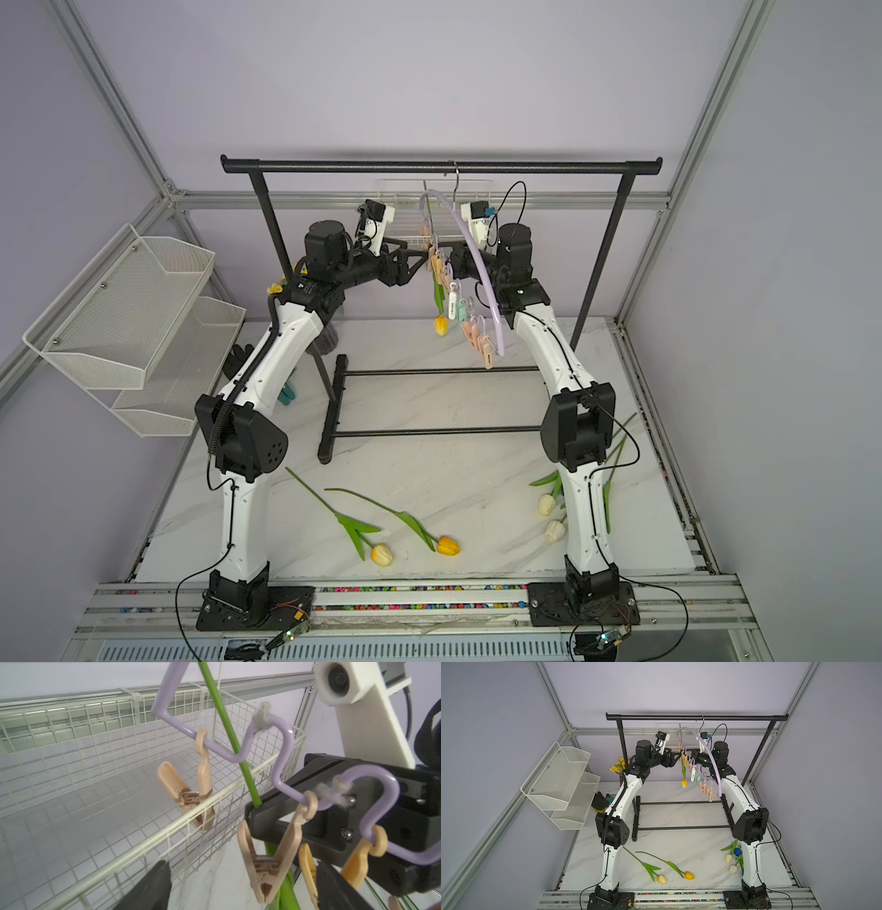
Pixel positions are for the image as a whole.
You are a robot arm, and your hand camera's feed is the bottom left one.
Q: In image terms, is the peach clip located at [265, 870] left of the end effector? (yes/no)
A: no
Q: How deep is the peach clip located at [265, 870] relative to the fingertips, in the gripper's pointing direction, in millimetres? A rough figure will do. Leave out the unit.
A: 14
